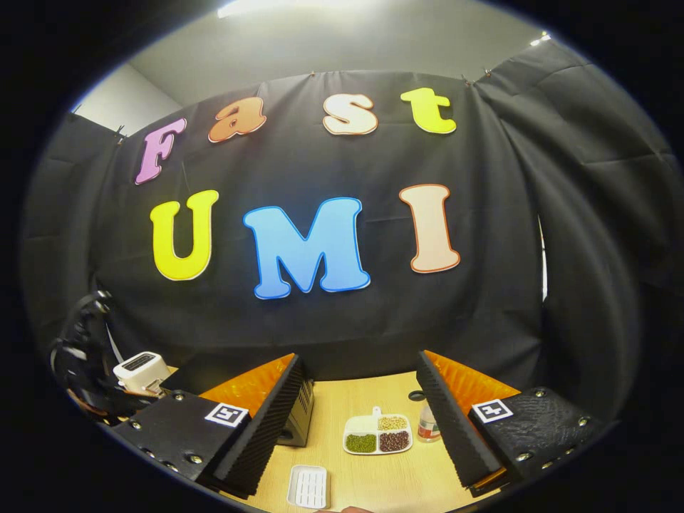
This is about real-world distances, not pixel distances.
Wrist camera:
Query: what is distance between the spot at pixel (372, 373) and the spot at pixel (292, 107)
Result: 107.2 centimeters.
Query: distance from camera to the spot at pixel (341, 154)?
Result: 64.6 centimeters.
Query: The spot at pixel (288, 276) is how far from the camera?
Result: 64.5 centimeters.
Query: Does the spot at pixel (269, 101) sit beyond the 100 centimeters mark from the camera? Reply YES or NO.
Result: NO.
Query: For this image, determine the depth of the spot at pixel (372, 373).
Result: 64.6 centimeters.
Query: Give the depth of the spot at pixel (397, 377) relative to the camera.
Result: 61.8 centimeters.
